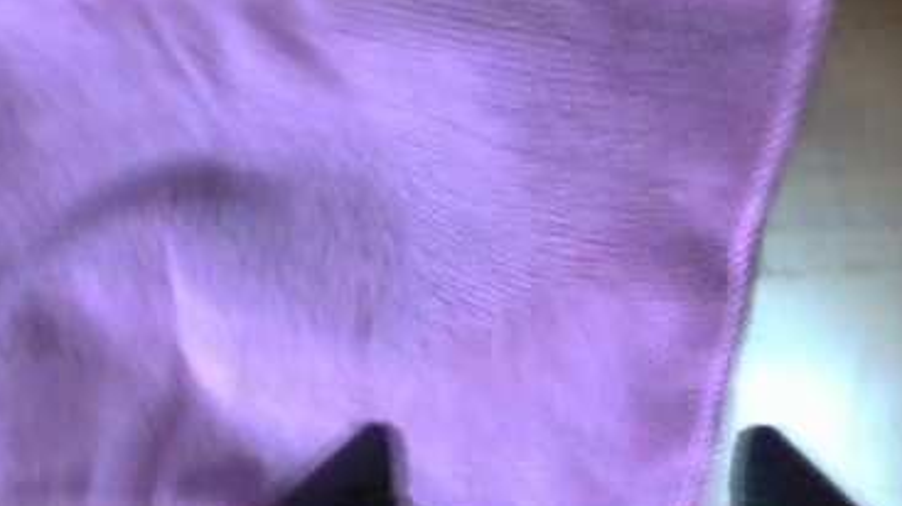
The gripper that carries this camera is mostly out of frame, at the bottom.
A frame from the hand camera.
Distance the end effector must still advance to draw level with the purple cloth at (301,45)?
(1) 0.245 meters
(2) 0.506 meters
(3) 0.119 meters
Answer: (3)
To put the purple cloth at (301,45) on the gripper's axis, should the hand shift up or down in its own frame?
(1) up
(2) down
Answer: (1)
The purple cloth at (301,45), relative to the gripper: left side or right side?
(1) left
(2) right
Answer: (1)
